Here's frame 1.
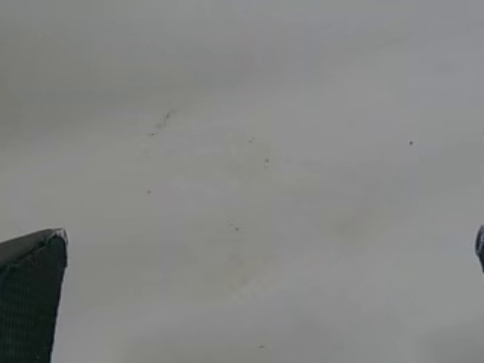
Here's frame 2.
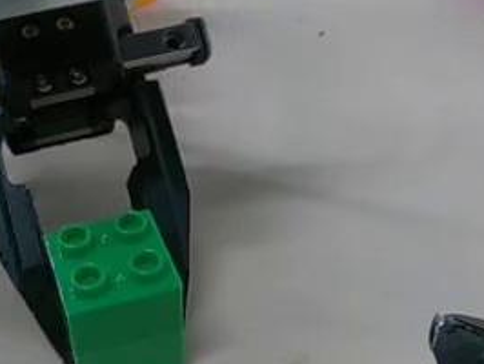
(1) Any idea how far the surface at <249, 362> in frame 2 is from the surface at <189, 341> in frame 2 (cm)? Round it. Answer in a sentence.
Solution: Measured in 3D, the distance from the surface at <249, 362> in frame 2 to the surface at <189, 341> in frame 2 is 2 cm.
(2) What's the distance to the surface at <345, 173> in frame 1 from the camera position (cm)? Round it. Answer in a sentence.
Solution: The surface at <345, 173> in frame 1 has a depth from the camera of 20 cm.
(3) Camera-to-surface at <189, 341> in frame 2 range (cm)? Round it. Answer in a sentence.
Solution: The distance between the lens and the surface at <189, 341> in frame 2 is 22 cm.
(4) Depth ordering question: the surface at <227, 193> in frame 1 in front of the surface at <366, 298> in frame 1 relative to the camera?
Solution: no
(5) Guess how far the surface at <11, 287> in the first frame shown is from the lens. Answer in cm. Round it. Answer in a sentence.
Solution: The camera's distance to the surface at <11, 287> in the first frame shown comes out to 8 cm.
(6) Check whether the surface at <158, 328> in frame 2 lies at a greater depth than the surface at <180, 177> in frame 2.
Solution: no
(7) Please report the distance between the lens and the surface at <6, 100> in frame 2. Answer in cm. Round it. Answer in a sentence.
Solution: The surface at <6, 100> in frame 2 has a depth from the camera of 21 cm.
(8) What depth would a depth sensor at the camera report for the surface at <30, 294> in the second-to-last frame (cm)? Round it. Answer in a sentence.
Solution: Judging by eye, the surface at <30, 294> in the second-to-last frame is 8 cm from the camera.
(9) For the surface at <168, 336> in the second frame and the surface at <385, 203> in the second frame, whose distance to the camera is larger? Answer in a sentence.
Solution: Between the surface at <168, 336> in the second frame and the surface at <385, 203> in the second frame, the object deeper in the scene is the surface at <385, 203> in the second frame.
